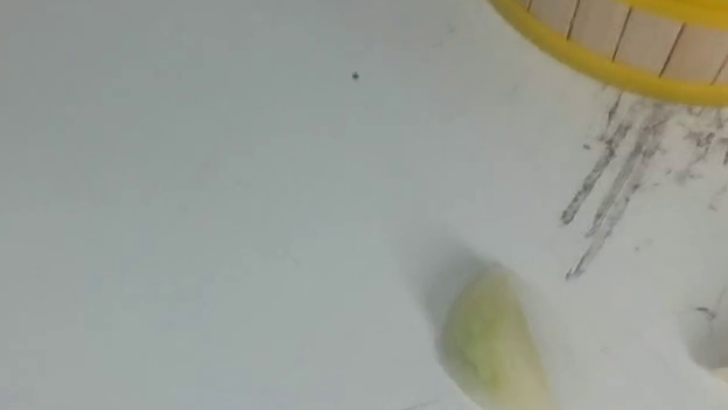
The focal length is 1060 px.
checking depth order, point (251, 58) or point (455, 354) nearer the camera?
Point (455, 354).
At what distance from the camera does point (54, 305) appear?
39.9 cm.
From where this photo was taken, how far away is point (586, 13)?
39.4 cm.
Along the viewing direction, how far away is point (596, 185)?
40.7 cm.
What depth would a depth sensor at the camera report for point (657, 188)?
40.5 cm.
